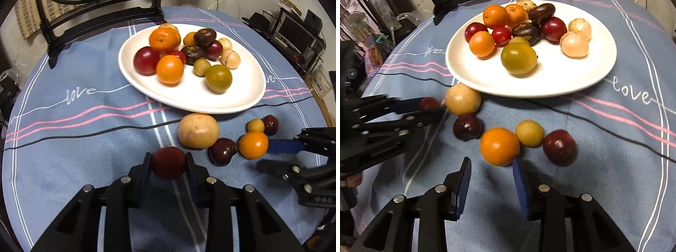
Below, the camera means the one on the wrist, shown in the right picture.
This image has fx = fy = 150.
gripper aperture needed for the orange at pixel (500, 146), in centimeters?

3.6

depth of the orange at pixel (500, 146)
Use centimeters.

11.9

